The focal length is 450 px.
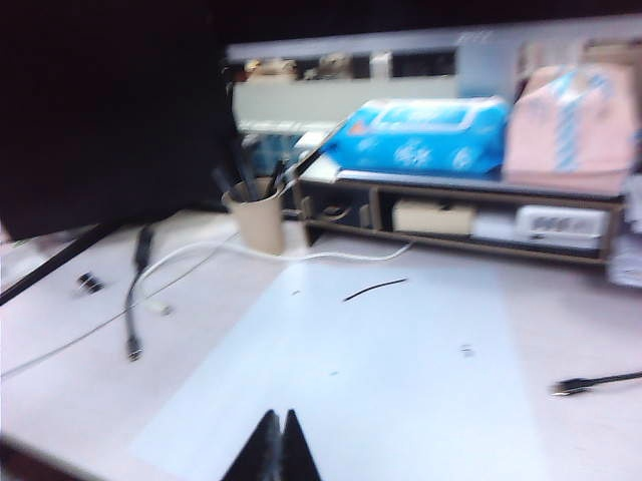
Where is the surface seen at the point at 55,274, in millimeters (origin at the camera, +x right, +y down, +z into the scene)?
(-393, 51, 664)

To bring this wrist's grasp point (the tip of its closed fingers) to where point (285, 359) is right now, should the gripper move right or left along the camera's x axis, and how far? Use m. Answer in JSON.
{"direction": "left", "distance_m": 0.033}

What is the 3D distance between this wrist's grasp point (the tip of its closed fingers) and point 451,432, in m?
0.321

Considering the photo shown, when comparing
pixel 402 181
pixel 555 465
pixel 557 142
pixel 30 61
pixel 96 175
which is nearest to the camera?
pixel 555 465

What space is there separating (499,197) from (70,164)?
1.810 feet

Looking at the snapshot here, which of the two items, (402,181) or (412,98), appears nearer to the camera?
(402,181)

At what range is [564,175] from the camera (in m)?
0.429

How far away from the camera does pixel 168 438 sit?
404 millimetres

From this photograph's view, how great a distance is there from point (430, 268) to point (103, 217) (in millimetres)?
476

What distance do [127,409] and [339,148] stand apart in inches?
13.95

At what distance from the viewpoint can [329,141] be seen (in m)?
0.548

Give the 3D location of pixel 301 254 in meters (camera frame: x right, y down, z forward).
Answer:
(-0.035, 0.021, 0.624)

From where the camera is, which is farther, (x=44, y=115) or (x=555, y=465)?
(x=44, y=115)

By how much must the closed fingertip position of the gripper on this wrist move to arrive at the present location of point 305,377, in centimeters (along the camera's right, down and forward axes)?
(-1.2, 9.6, 34.4)

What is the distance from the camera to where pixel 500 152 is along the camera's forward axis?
47.6 centimetres

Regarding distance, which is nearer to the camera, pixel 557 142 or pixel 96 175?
pixel 557 142

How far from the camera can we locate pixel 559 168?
0.427 m

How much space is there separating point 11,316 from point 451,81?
0.668m

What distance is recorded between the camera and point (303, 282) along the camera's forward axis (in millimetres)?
569

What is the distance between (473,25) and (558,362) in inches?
13.22

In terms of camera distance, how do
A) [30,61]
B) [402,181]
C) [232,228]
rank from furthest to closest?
1. [232,228]
2. [30,61]
3. [402,181]

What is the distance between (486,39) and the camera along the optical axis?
0.463m

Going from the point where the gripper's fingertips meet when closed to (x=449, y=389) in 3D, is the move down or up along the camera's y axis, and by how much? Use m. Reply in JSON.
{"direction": "down", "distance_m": 0.097}

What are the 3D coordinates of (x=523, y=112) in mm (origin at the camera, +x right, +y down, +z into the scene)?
(195, -126, 456)

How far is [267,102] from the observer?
825 millimetres

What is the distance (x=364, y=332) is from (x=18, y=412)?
354mm

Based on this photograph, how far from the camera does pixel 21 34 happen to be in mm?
533
